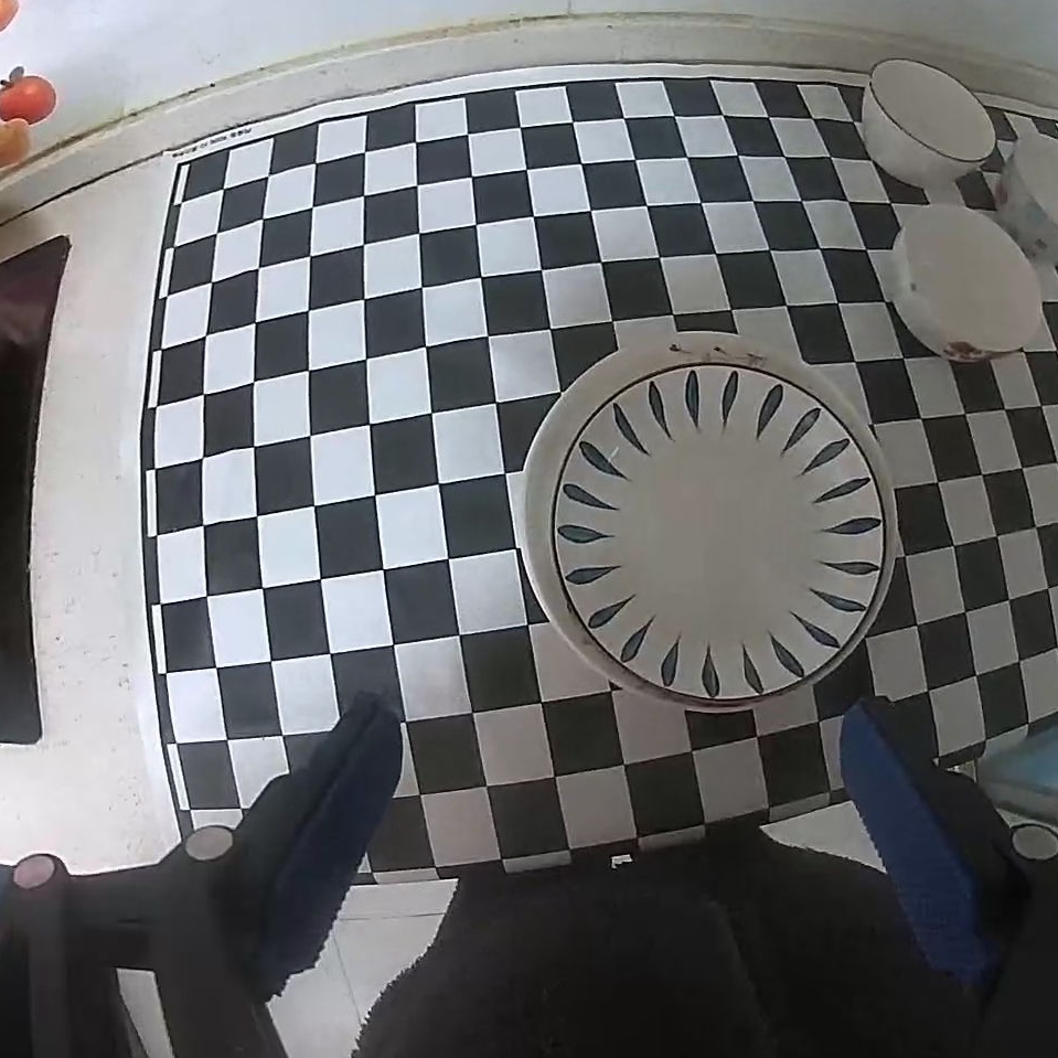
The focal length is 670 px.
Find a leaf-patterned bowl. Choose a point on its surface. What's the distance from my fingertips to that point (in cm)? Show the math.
Where the fingertips would meet: at (610, 692), depth: about 13.1 cm
Leaf-patterned bowl: at (707, 519), depth: about 35.5 cm
Ahead = object depth - fingertip depth = 35.5 - 13.1 = 22.4 cm
Right of the fingertips: about 5.1 cm
Down from the fingertips: about -3.4 cm
Total distance = sqrt(ahead^2 + right^2 + down^2) = sqrt(22.4^2 + 5.1^2 + (-3.4)^2) = 23.2 cm
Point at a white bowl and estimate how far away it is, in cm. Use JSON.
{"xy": [928, 130], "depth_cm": 39.5}
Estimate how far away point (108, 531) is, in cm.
34.7
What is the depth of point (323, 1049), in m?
0.880
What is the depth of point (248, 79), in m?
0.370
